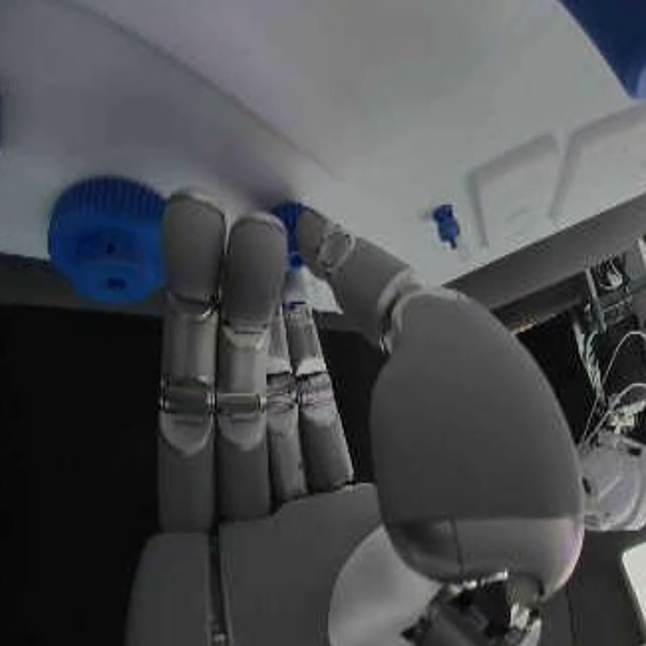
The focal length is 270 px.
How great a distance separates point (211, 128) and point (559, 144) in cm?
16.7

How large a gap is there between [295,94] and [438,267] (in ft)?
0.686

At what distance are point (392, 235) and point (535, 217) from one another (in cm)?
12.4

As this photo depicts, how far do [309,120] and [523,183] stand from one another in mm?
131

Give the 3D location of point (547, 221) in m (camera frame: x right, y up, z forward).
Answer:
(0.196, 0.075, 0.178)

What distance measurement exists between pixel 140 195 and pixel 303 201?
70mm

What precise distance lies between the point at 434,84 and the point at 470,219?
0.121 m

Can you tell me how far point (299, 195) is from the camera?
11.8 centimetres

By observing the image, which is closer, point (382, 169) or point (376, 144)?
point (376, 144)

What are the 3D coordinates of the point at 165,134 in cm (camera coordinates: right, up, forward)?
(-5.2, 4.9, 7.2)

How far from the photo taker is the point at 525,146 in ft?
0.329

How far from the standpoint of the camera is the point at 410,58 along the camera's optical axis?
2.28 inches

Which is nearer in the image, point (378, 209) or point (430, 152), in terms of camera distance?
point (430, 152)

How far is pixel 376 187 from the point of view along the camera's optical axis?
12.3 cm

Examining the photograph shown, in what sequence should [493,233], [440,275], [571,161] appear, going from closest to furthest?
[571,161]
[493,233]
[440,275]

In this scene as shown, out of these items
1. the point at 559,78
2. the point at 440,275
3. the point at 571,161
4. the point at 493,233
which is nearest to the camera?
the point at 559,78

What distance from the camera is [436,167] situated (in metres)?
0.115

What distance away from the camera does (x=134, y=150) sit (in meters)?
0.073

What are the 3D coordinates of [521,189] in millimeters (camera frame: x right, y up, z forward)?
(118, 66, 126)

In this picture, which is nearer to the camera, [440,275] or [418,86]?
[418,86]

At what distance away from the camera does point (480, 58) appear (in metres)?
0.057

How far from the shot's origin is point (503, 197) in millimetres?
132

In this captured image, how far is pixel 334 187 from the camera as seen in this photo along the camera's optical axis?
11.8 centimetres
